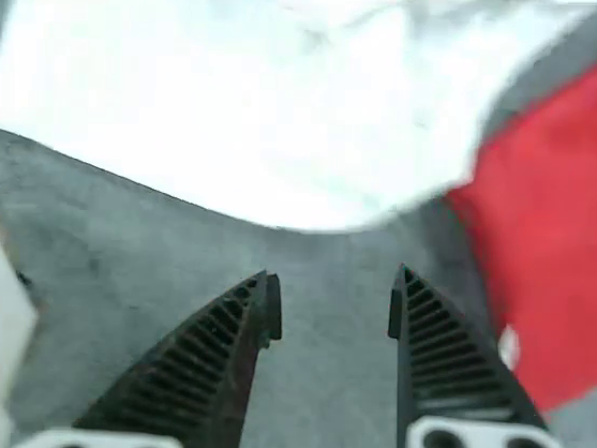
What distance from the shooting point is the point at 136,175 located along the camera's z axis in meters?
0.181

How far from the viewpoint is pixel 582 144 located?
212 mm

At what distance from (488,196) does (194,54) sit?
0.133m

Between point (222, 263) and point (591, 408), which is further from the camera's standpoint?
point (591, 408)

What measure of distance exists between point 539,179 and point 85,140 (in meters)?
0.185

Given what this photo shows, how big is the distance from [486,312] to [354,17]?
16.6 cm

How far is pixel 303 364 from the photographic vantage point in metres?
0.240

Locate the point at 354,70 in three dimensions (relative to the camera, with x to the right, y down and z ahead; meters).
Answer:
(0.021, -0.059, 0.186)

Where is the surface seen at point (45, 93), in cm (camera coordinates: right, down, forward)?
(-8.4, -4.3, 16.3)

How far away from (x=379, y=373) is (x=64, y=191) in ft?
0.572

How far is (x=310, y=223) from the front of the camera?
0.208 metres

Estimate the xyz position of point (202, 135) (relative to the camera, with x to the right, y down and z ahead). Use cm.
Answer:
(-3.6, -3.3, 18.1)

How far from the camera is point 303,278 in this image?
0.219m

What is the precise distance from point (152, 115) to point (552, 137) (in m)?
0.164

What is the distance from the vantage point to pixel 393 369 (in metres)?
0.257

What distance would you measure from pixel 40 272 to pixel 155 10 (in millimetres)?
106

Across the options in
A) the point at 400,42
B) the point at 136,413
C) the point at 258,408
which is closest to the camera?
the point at 136,413

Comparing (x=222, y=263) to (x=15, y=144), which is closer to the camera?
(x=15, y=144)

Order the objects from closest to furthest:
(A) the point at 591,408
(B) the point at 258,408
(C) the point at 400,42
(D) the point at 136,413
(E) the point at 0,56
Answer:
1. (D) the point at 136,413
2. (E) the point at 0,56
3. (C) the point at 400,42
4. (B) the point at 258,408
5. (A) the point at 591,408

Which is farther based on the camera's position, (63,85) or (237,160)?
(237,160)

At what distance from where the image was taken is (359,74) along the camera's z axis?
187 mm

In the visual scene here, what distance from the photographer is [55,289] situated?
0.630ft

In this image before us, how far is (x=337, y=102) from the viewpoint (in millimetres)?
189
